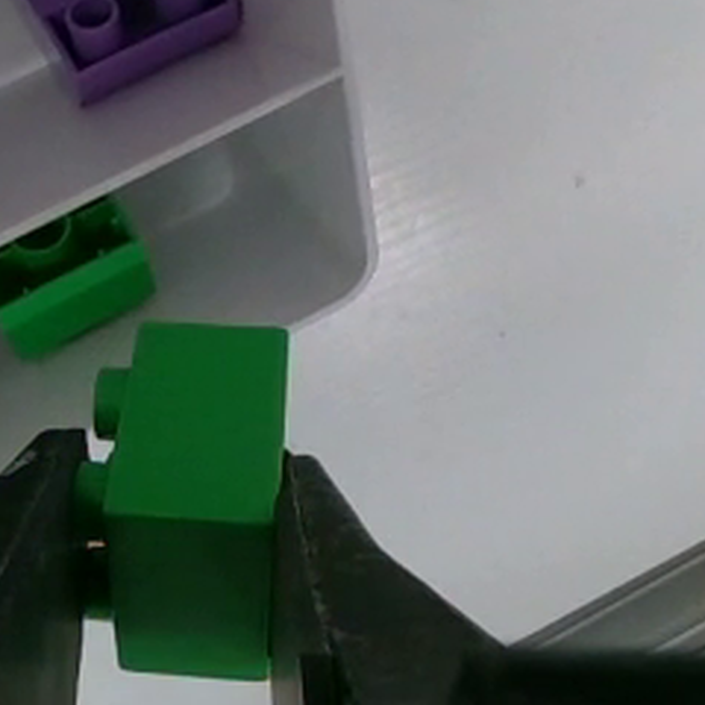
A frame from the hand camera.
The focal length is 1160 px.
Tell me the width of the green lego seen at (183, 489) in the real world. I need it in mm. 22 mm
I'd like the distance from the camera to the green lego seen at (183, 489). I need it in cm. 12.5 cm
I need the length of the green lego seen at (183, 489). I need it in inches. 1.6 in
